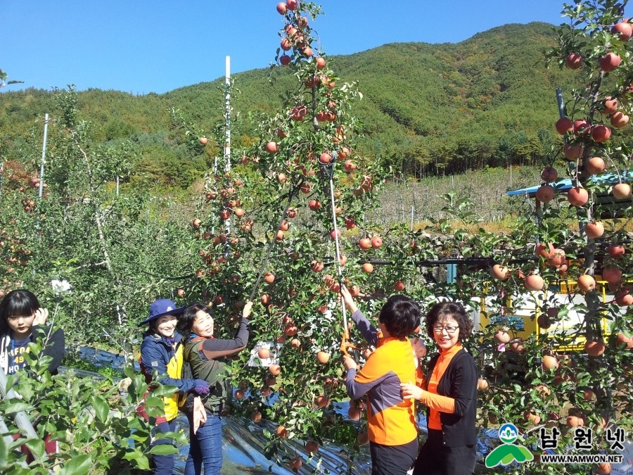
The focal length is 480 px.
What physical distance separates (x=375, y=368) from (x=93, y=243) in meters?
5.04

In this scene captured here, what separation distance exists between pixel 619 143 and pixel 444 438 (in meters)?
1.64

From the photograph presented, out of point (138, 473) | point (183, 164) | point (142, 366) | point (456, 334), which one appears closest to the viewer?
point (456, 334)

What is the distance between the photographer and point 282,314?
10.1ft

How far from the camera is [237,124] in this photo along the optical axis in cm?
443

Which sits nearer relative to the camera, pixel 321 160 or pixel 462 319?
pixel 462 319

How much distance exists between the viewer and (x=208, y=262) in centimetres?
383

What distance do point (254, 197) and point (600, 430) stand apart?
2.68m

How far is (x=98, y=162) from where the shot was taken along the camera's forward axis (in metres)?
6.26

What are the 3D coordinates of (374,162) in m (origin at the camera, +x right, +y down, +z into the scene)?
(0.36, -0.47, 3.02)

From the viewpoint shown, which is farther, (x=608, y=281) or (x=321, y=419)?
(x=321, y=419)

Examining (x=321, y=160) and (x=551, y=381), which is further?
(x=321, y=160)

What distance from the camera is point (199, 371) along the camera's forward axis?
268cm

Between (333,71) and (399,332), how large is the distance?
1.77 metres

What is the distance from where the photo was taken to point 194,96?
54656mm

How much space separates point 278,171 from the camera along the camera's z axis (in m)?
3.12

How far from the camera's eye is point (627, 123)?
2.31 meters

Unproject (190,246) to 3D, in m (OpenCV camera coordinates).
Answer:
(-1.11, 0.08, 4.29)

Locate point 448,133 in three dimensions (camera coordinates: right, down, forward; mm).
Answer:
(14602, -11526, 53562)

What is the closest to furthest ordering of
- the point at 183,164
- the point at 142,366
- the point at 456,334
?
the point at 456,334 < the point at 142,366 < the point at 183,164

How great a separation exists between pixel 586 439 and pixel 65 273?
3595mm

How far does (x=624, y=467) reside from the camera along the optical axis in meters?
2.45

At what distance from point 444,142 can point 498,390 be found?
42227 millimetres
